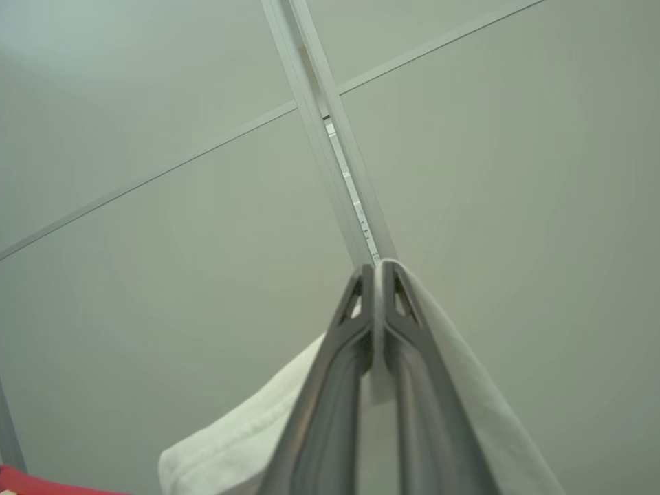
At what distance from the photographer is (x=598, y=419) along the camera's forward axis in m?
0.511

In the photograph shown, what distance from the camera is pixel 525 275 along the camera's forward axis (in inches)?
22.04

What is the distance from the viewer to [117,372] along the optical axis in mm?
792

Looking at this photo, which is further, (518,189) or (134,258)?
(134,258)

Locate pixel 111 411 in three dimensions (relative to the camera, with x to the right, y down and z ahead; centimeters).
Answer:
(-48.8, 36.9, 79.5)

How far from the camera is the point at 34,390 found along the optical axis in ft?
2.815

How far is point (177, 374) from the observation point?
75.0cm

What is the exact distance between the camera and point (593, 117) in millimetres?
537

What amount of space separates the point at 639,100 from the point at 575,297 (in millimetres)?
364

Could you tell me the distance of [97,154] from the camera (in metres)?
0.804

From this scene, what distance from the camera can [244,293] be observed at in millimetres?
711

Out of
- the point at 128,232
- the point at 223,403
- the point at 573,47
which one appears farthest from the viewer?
the point at 128,232

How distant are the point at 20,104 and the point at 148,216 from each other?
481mm

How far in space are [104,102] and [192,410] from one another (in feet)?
2.340

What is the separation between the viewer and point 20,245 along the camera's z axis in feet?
2.850

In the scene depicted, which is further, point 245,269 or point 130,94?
point 130,94

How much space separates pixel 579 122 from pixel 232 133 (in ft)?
2.180

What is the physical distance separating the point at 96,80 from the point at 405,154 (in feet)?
2.418

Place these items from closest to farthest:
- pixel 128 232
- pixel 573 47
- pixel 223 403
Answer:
pixel 573 47
pixel 223 403
pixel 128 232

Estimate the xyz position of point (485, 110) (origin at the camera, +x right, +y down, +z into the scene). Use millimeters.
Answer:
(288, -256, 595)

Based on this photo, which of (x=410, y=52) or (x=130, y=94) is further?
(x=130, y=94)

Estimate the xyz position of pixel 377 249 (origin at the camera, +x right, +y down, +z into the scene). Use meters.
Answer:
(0.091, 0.004, 0.642)

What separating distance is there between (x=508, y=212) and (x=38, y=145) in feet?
3.502
